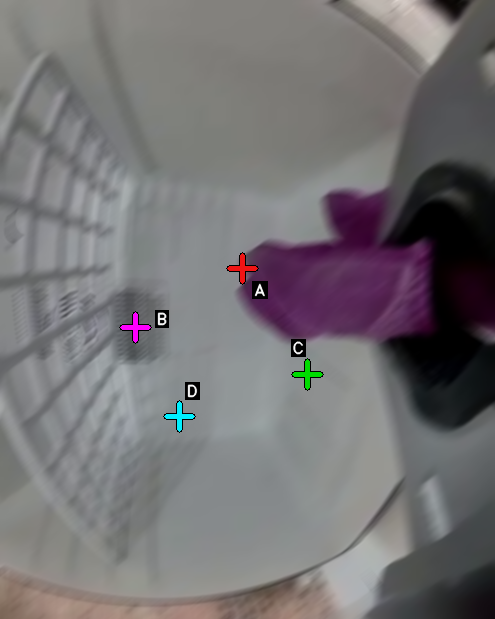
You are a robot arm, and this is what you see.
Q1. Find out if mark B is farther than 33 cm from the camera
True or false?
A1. false

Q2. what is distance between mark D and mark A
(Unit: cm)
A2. 21.6 cm

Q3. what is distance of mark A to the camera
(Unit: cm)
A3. 23.9 cm

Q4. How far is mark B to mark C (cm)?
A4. 19.9 cm

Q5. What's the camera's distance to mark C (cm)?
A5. 19.9 cm

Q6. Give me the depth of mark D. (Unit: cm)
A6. 26.5 cm

